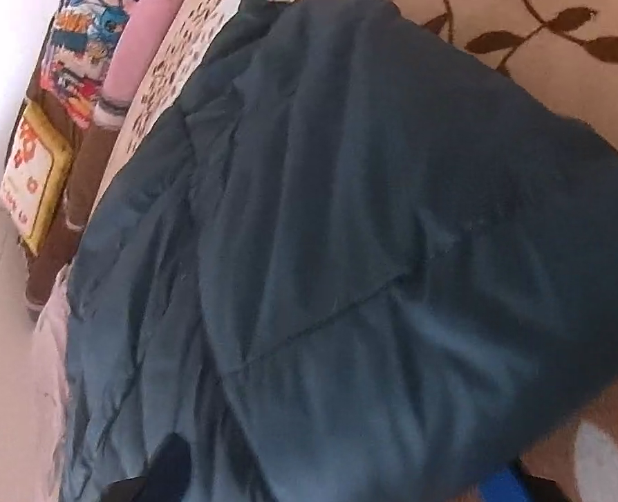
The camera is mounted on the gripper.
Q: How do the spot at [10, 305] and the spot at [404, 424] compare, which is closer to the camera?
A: spot at [404, 424]
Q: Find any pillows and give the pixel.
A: [86, 50]
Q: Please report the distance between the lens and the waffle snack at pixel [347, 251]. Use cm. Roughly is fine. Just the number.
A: Waffle snack not found.
